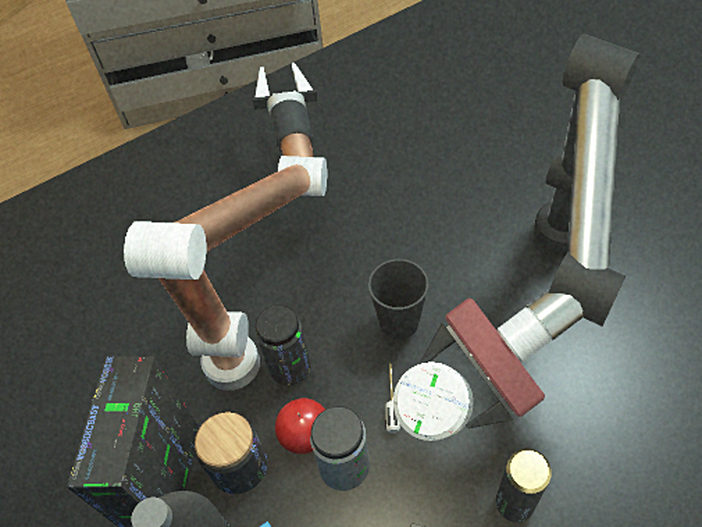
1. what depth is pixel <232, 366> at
1015 millimetres
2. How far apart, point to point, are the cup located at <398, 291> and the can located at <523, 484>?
368 millimetres
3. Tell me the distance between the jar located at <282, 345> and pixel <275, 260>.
255 millimetres
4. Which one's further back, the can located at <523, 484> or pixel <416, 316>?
Pixel <416, 316>
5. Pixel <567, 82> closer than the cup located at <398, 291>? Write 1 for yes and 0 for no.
1
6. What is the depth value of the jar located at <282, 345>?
940 millimetres
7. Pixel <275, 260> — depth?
1166 millimetres
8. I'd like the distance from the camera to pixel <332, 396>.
1021 millimetres
